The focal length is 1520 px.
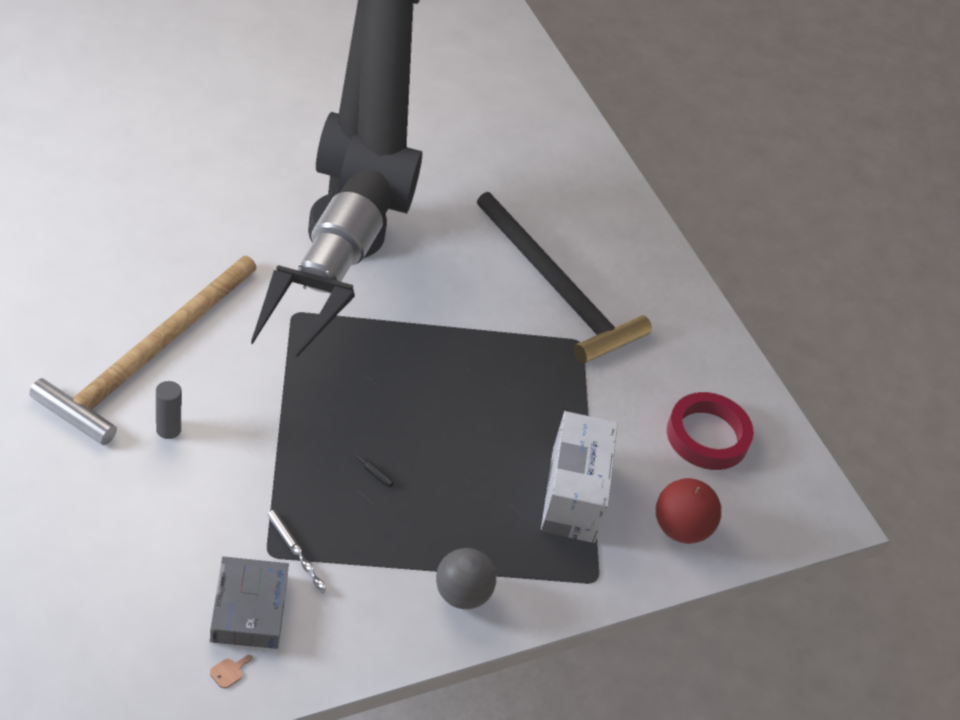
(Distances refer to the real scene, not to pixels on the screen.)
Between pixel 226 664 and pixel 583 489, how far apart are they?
1.441 feet

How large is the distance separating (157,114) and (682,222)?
164.2 centimetres

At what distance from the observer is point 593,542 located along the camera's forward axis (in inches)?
69.40

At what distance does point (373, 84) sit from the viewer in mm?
1807

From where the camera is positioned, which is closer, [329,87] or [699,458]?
[699,458]

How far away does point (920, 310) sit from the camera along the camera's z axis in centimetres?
342.4

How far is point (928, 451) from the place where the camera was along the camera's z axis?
10.323 feet

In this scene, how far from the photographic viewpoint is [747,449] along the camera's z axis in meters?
1.870

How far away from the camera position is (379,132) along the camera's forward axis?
5.963 feet

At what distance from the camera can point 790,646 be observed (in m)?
2.778

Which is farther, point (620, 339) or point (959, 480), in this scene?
point (959, 480)

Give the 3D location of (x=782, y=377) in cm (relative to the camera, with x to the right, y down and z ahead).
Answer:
(64.2, 3.7, 322.2)

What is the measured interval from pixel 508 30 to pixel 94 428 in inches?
39.83

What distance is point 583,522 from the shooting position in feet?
5.701

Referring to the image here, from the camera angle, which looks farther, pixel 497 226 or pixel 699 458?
pixel 497 226

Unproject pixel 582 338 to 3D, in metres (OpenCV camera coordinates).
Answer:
(0.134, -0.028, 1.979)

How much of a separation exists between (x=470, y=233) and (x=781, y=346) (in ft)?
4.542
